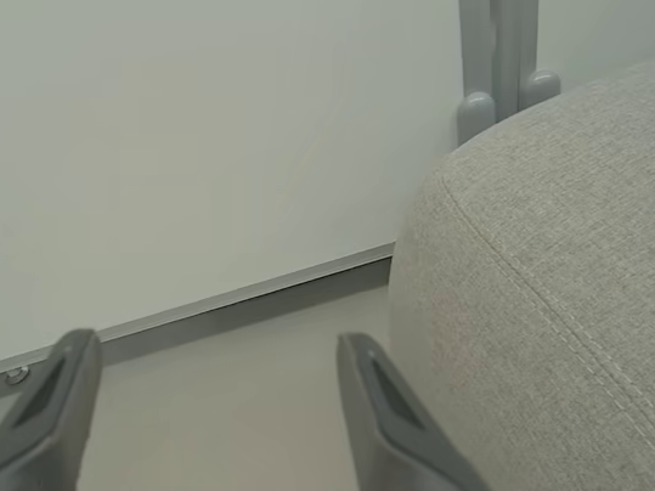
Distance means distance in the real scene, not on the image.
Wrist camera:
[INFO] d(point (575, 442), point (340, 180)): 48 centimetres
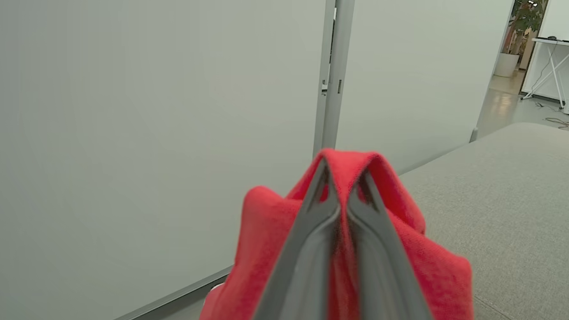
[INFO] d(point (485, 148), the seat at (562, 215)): 32 centimetres
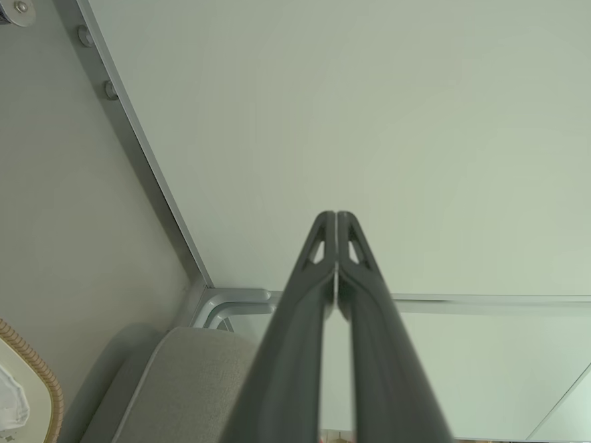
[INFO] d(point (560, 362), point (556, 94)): 82 centimetres
